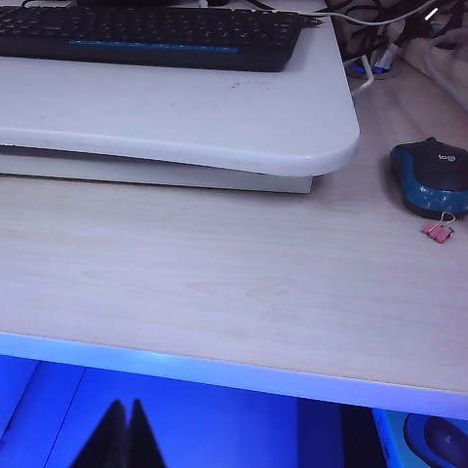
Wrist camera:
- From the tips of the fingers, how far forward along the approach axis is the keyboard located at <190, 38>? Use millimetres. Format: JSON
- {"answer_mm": 422}
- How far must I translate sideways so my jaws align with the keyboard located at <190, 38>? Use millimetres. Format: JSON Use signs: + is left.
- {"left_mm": -19}
